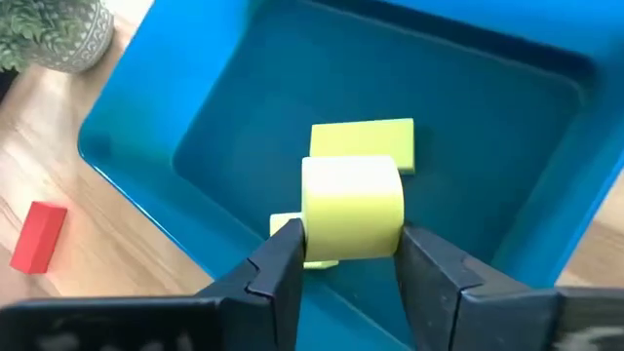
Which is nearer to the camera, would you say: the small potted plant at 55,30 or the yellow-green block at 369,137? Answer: The yellow-green block
